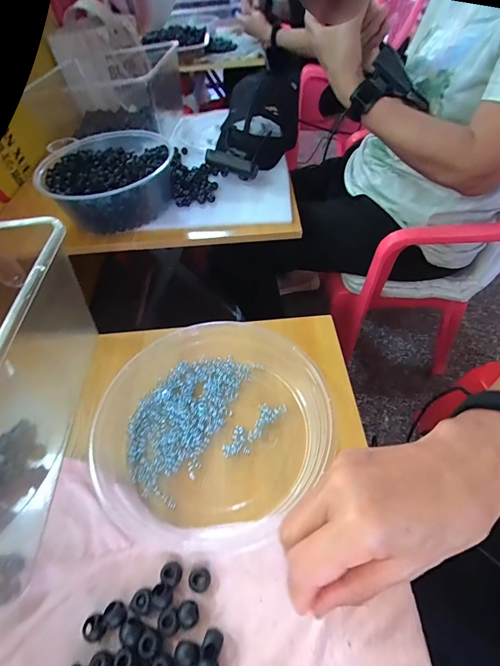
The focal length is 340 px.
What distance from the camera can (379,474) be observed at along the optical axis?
18.6 centimetres

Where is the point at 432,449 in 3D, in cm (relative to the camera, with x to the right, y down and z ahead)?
(11.0, 7.0, 20.6)

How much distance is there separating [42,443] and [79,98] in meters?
0.96

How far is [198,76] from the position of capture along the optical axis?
138.8 cm

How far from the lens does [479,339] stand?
1007 millimetres

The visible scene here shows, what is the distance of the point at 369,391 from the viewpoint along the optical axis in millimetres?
935

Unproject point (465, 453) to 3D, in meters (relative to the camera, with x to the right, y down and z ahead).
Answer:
(0.124, 0.070, 0.196)

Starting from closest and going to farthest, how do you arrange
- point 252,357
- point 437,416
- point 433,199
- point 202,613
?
point 202,613 < point 252,357 < point 433,199 < point 437,416

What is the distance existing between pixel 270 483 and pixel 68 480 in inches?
6.96

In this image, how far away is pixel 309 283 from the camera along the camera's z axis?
3.720 feet

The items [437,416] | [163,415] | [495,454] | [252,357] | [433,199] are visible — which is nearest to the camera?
[495,454]

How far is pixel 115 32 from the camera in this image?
90.5 cm

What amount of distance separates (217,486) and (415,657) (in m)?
0.17

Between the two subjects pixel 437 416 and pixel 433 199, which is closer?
pixel 433 199

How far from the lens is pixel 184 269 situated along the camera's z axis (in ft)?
2.94

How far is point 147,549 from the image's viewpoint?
0.26 meters

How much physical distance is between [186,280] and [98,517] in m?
0.69

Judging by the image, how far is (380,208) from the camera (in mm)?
642

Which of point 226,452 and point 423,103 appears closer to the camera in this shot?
point 226,452

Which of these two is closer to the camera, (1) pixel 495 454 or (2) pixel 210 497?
(1) pixel 495 454

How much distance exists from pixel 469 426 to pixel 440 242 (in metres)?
0.46

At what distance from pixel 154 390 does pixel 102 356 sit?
0.284 ft

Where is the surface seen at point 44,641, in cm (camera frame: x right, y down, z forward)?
(-14.2, 21.3, 23.6)
